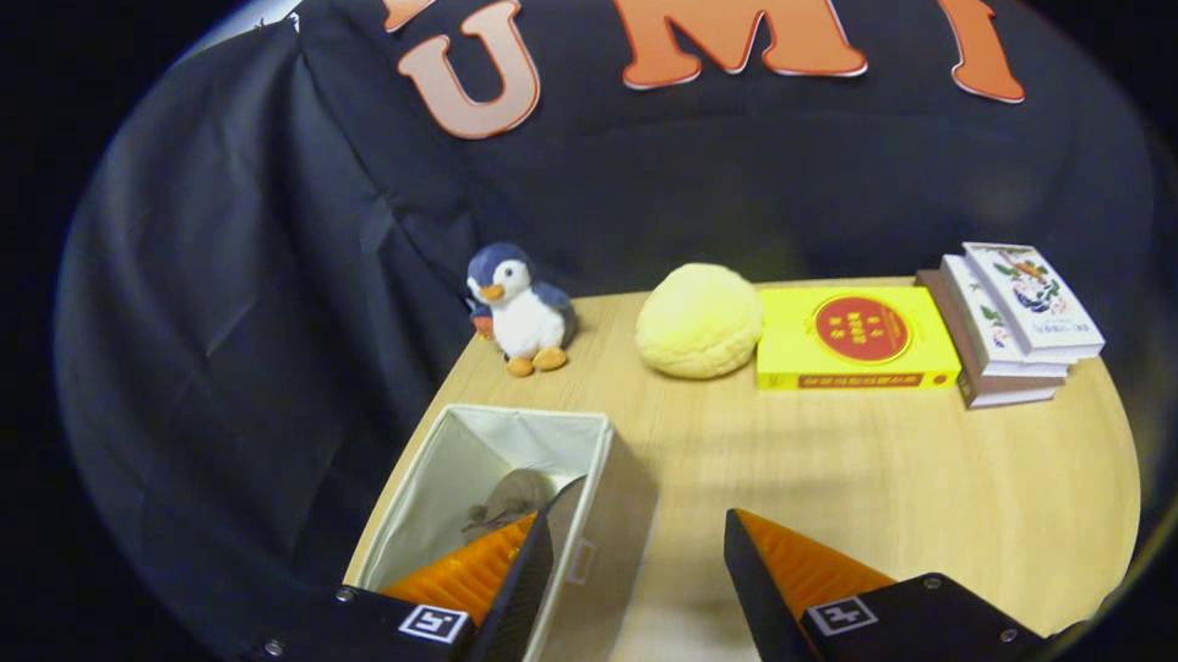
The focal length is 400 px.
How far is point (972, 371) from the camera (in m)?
0.376
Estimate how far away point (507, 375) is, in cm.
67.8
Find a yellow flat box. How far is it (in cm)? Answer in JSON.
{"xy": [856, 339], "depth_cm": 47.5}
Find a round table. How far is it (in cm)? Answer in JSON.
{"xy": [919, 476], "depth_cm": 34.7}
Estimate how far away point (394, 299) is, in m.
0.895
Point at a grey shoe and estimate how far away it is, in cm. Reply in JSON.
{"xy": [514, 497], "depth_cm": 41.7}
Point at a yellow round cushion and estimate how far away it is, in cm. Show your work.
Pixel: (699, 321)
Edges: (636, 317), (762, 325)
Size in pixels = √((762 - 636)² + (325 - 317)²) = 126 px
Physical size ≈ 16.3 cm
Depth = focal length × physical size / size in pixels = 400 × 16.3 / 126 = 51.7 cm
